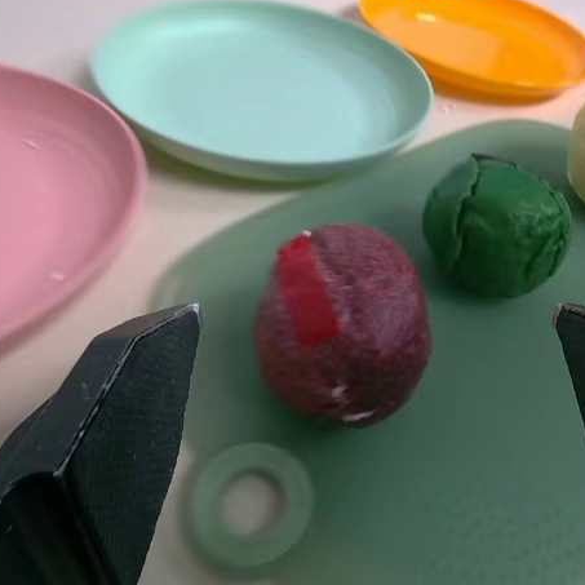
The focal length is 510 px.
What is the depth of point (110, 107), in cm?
25.1
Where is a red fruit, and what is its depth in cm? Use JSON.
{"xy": [341, 329], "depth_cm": 13.8}
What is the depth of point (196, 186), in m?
0.242
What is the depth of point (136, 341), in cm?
7.4
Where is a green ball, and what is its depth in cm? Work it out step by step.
Pixel: (496, 224)
Opposite edges: (431, 191), (559, 264)
Apparent size = sqrt((559 - 431)**2 + (264 - 191)**2) = 147 px
Real size ~ 5.8 cm
Distance from the camera = focal length * real size / apparent size = 510 * 5.8 / 147 = 20.1 cm
